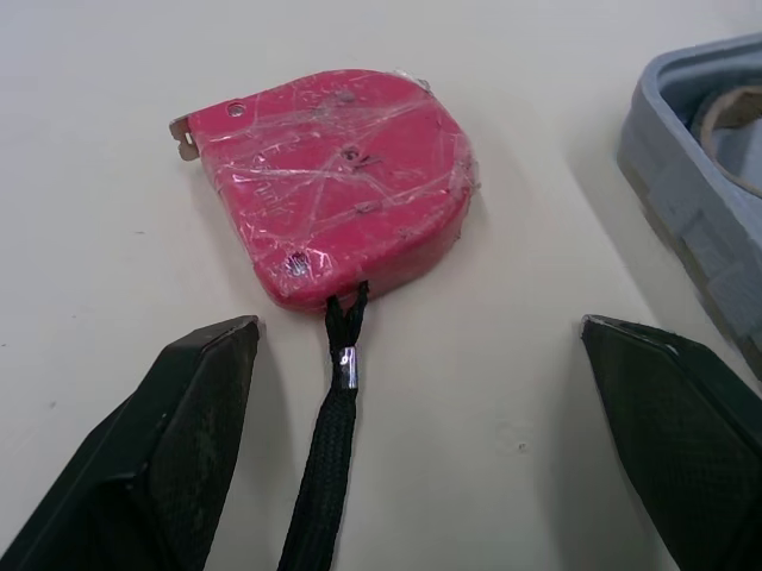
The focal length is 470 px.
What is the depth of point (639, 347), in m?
0.079
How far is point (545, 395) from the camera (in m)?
0.094
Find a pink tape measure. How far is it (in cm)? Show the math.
Location: (339, 179)
Opposite edges: (232, 222), (469, 143)
Size in pixels = √((469 - 232)² + (222 - 143)²) = 250 px
Physical size ≈ 5.6 cm
Depth = focal length · physical size / size in pixels = 470 · 5.6 / 250 = 10.5 cm
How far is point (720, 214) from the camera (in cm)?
9.3
